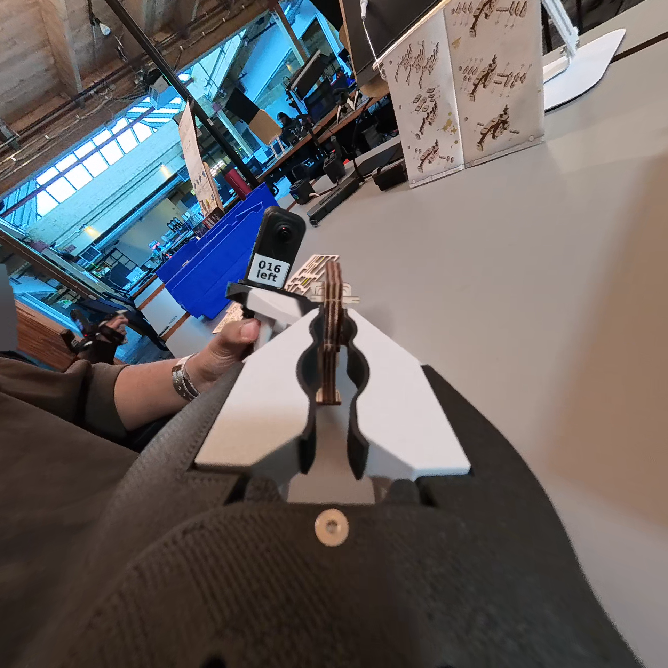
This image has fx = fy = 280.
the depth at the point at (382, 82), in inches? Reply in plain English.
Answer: The point at (382, 82) has a depth from the camera of 16.5 in.
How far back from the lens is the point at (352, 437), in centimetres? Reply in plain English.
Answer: Looking through the camera, the point at (352, 437) is about 7.4 cm away.
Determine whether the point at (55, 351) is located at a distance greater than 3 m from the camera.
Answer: No.
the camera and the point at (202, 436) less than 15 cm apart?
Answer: Yes.
